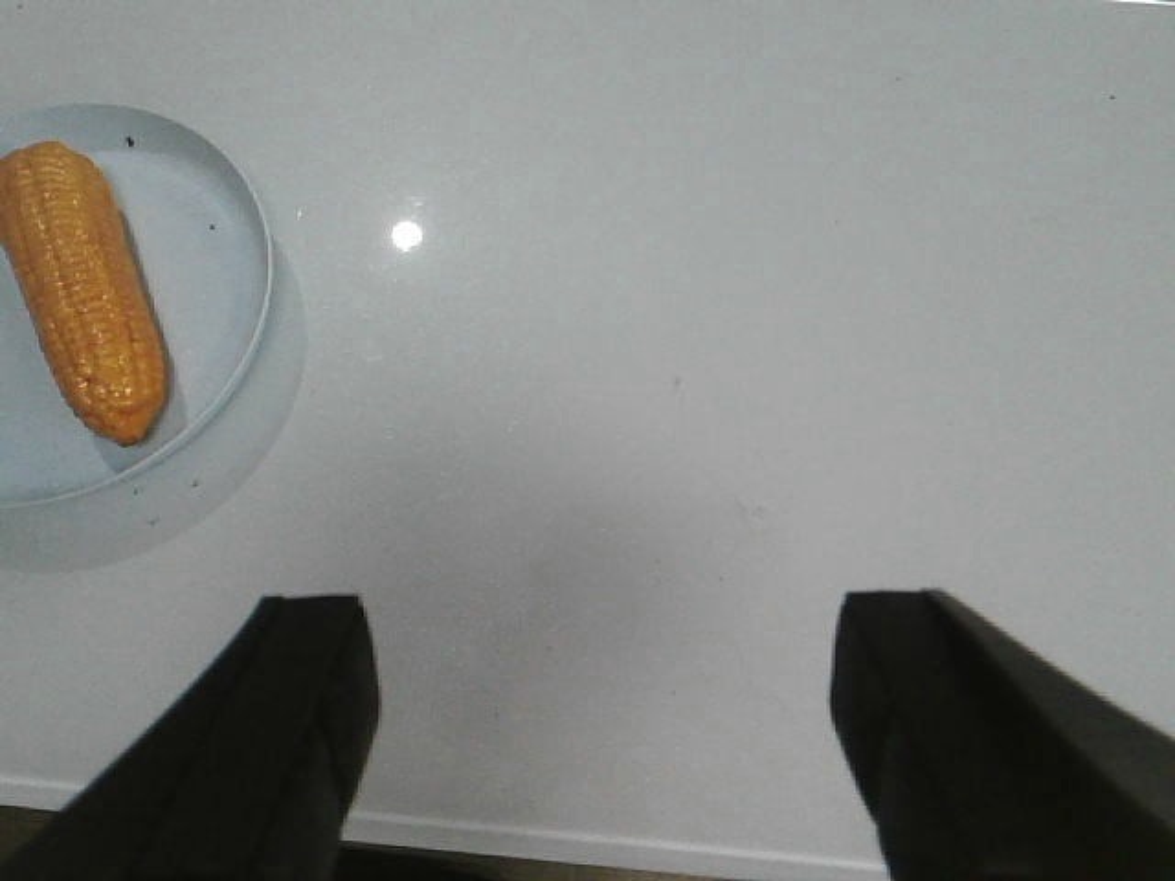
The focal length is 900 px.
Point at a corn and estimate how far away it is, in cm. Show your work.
Location: (63, 234)
Opposite edges: (29, 147), (141, 437)
Apparent size = sqrt((141 - 29)^2 + (437 - 147)^2) = 311 px
Actual size: about 12.7 cm
Distance from the camera = focal length * actual size / apparent size = 900 * 12.7 / 311 = 36.8 cm
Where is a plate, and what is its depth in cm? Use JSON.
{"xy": [193, 215], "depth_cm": 40.7}
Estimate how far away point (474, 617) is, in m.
0.349
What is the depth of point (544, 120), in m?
0.423
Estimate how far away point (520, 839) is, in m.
0.323
